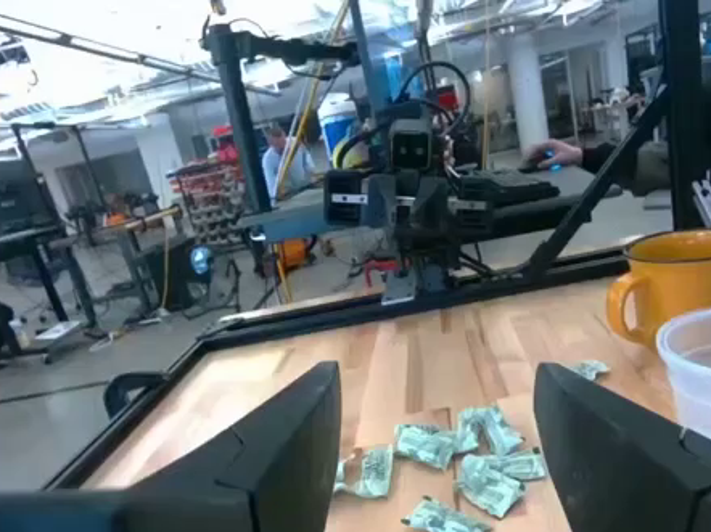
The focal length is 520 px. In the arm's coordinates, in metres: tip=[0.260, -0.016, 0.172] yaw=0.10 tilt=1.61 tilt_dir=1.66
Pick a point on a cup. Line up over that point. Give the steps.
Cup: pixel (686, 278)
Spot straight below the gripper: below the image
Gap right in the image ≈ 0.190 m
Gap up in the image ≈ 0.267 m
Image right, in the arm's axes = (cos(yaw), sin(yaw)) = (cos(0.10), sin(0.10)) = (0.995, 0.100)
Image up, in the arm's axes = (-sin(yaw), cos(yaw)) = (-0.100, 0.995)
Move = gap right × image right + gap up × image up = 0.190 × (0.995, 0.100) + 0.267 × (-0.100, 0.995) = (0.162, 0.285) m
New position = tip + move = (0.260, -0.016) + (0.162, 0.285) = (0.422, 0.269) m
Length of the move = √(0.162² + 0.285²) = 0.328 m
Lined up to begin with (within 0.02 m)? 0.328 ≥ 0.02, so no
